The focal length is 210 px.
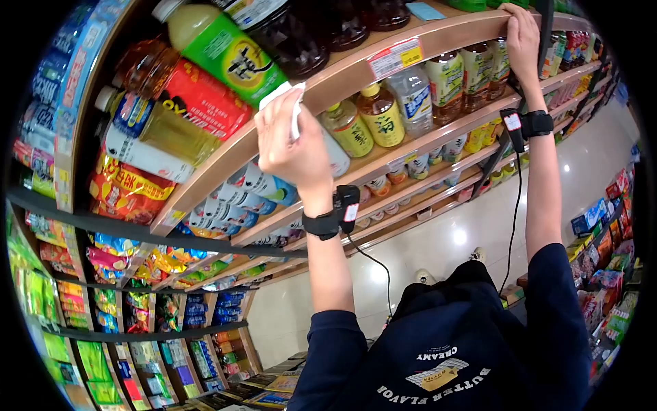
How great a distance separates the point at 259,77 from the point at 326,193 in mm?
161

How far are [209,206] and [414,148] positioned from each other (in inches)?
17.39

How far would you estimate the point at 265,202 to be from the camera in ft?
1.550

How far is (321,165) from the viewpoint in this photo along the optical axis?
23.3 centimetres

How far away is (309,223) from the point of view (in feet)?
0.881

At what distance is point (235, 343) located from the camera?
139.7 cm

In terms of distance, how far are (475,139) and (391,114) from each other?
14.39 inches

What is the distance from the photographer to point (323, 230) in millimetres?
264

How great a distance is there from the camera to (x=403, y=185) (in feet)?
2.088

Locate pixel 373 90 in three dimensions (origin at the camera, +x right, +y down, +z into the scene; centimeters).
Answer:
(7.0, -18.1, 27.8)

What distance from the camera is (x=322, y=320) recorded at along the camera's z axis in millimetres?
288

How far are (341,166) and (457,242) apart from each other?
1.966 metres

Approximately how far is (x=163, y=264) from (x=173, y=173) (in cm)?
51.8

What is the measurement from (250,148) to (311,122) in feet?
0.292

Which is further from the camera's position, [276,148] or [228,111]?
[228,111]

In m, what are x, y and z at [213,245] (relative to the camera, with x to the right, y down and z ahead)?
(-0.368, 0.116, 0.606)

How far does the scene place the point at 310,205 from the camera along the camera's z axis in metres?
0.258

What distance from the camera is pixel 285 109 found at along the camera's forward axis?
192mm

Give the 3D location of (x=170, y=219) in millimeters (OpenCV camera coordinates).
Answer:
(-298, 18, 319)
